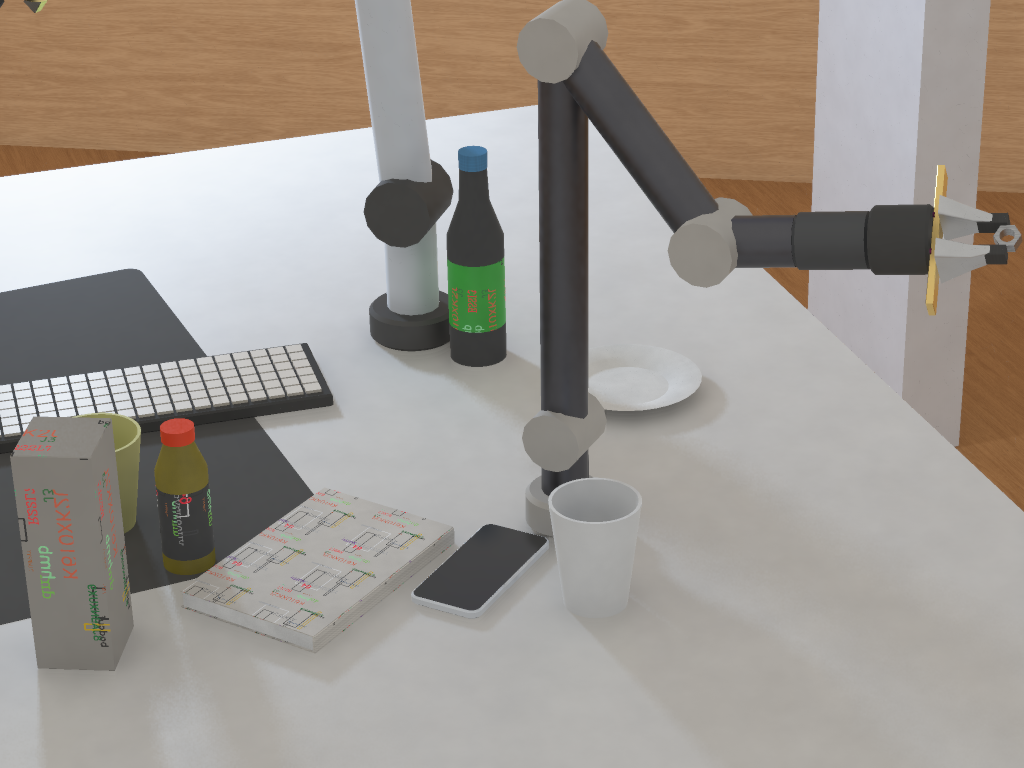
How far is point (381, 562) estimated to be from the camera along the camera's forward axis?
84.00 inches

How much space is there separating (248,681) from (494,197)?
1074 mm

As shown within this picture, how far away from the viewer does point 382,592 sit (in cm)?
210.6

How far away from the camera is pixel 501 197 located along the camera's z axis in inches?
115.73

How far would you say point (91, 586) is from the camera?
198.0cm

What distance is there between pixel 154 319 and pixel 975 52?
172.6 centimetres

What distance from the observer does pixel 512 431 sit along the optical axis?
238.9 centimetres

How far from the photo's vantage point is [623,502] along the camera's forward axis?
208.5 cm

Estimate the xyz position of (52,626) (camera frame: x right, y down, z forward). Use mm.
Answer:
(-384, 203, 2002)

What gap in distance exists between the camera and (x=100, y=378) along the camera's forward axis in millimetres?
2475

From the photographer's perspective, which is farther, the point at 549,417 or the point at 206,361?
the point at 206,361

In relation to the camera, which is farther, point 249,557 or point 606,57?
point 249,557

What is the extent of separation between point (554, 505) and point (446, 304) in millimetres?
555

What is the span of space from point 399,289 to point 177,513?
1.656 feet

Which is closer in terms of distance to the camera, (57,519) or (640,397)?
(57,519)

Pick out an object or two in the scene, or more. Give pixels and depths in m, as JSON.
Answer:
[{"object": "box", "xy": [73, 542], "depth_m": 1.962}, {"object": "keyboard", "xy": [174, 391], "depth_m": 2.445}]

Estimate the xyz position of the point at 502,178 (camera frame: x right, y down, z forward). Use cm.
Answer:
(-1.2, -25.7, 299.6)

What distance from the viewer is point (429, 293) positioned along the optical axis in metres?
2.553
